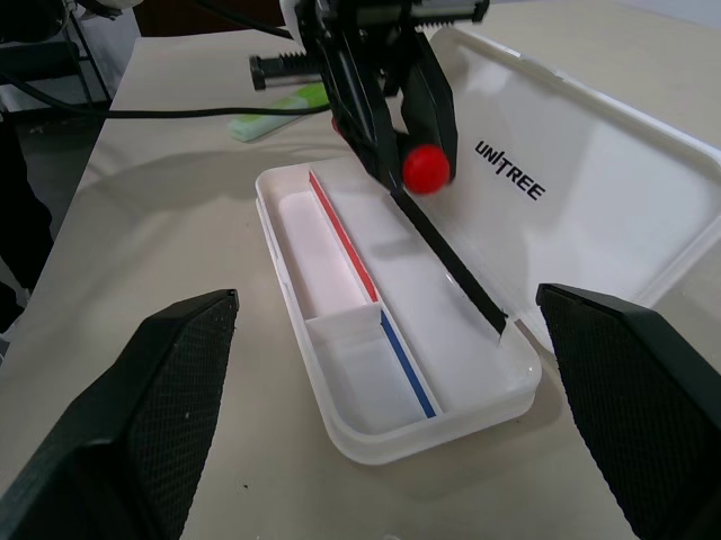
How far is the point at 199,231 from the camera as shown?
0.822 feet

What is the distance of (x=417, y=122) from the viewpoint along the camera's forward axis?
7.89 inches

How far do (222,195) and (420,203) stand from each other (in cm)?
13.2

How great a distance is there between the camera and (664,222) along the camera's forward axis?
0.125 meters

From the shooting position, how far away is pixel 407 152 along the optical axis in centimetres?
18.0

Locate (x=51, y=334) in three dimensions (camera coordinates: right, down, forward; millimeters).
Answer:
(-138, 29, 200)

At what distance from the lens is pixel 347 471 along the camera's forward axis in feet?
0.459

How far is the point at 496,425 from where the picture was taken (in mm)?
147

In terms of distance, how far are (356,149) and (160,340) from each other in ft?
0.470

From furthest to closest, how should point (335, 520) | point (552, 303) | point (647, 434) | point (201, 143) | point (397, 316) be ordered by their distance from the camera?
point (201, 143)
point (397, 316)
point (335, 520)
point (552, 303)
point (647, 434)

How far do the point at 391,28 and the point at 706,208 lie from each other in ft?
0.462

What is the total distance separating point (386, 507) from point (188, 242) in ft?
0.568

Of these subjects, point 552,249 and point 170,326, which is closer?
point 170,326

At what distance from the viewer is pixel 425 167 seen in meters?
0.175

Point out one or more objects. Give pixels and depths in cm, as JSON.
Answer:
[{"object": "bright red cap", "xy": [426, 167], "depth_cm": 17.5}, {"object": "short translucent lime-green highlighter", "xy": [268, 120], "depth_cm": 36.0}]

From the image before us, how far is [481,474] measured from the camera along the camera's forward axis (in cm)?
13.6

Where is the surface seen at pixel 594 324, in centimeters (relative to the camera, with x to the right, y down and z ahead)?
(4.2, 0.9, 7.8)

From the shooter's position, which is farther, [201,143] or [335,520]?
[201,143]
